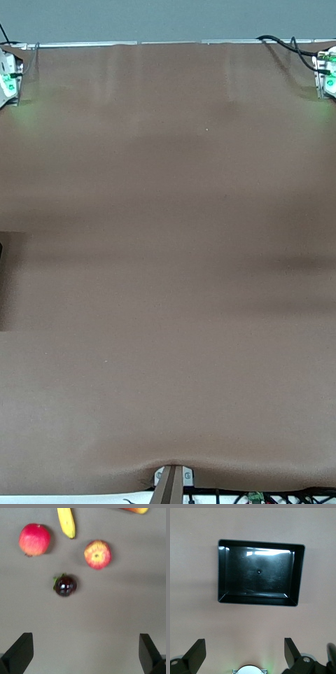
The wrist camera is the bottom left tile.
Is the apple located at (97, 554) inside 400 mm of the manipulator's finger tips? Return a boolean.
True
